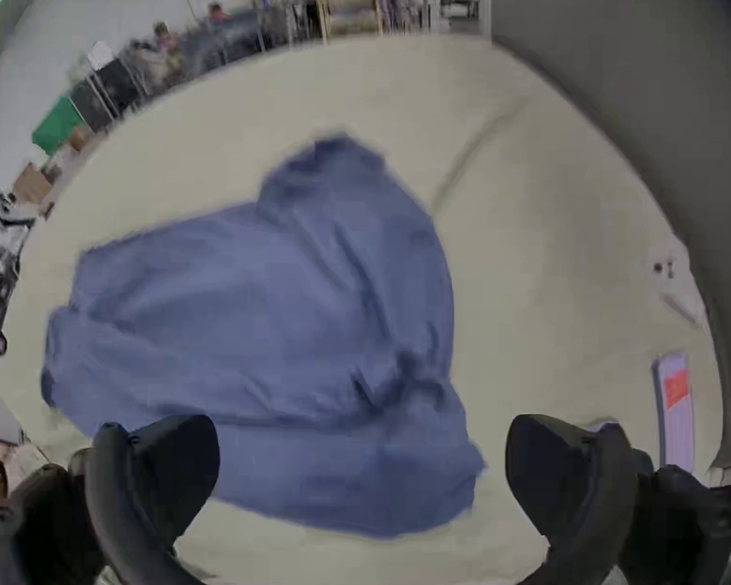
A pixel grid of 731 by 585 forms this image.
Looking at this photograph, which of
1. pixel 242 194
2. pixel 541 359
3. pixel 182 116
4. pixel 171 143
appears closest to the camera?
pixel 541 359

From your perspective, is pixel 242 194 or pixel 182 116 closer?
pixel 242 194

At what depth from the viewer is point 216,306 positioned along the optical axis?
275 millimetres

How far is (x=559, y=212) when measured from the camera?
0.281m

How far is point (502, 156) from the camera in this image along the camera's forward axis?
1.080 feet

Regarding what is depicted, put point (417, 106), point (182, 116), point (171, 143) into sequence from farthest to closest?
point (182, 116), point (171, 143), point (417, 106)

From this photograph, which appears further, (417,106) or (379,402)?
(417,106)

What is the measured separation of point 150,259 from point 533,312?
48.1 cm

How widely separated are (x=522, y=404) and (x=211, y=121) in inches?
31.58

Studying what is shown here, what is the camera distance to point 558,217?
0.910 feet

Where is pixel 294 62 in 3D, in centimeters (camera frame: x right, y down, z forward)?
(-23.8, -78.0, 67.9)

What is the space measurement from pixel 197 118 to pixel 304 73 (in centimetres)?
32.6

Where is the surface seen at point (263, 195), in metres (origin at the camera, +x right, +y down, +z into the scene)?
(-0.136, -0.129, 0.330)

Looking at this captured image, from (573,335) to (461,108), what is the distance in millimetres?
419

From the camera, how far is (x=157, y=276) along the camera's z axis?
0.962 feet

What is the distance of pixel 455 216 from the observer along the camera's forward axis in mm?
288

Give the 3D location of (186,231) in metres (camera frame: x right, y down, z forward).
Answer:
(-0.254, -0.087, 0.323)

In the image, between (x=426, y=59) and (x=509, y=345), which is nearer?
(x=509, y=345)

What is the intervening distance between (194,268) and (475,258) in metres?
0.324

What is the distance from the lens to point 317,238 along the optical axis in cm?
28.9

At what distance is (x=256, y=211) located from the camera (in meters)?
0.323

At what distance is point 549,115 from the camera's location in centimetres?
39.1

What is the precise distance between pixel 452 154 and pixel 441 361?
280mm
